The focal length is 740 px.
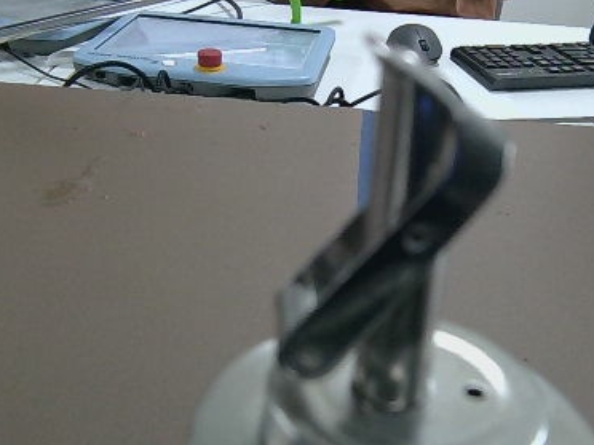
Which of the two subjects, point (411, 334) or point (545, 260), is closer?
point (411, 334)

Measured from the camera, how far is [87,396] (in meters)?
0.33

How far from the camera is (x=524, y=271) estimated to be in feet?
1.36

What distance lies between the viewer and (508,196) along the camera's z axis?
0.49 m

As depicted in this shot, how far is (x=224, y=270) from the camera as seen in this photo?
0.41 meters

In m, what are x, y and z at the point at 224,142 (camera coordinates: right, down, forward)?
(-0.053, -0.059, 0.547)

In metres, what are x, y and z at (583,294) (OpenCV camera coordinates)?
(0.158, 0.040, 0.399)

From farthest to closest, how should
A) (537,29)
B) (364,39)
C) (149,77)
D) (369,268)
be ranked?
(537,29) → (364,39) → (149,77) → (369,268)

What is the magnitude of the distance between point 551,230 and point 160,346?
253mm

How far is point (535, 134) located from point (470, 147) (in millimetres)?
489

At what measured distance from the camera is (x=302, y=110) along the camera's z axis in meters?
0.60

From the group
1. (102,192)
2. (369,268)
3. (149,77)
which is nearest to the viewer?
(369,268)

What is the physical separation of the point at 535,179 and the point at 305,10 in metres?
0.80

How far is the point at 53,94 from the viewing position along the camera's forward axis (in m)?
0.61

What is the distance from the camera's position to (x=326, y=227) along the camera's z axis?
45.1 cm

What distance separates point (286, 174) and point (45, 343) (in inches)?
8.20

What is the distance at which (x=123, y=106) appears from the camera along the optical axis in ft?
1.96

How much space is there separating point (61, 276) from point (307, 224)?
5.63 inches

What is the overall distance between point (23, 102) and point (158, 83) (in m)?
0.30

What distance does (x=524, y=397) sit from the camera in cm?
15.6

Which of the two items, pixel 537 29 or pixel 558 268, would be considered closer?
pixel 558 268

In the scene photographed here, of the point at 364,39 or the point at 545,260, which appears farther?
the point at 364,39

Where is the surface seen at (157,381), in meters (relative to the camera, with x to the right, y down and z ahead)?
(-0.062, 0.071, 0.333)
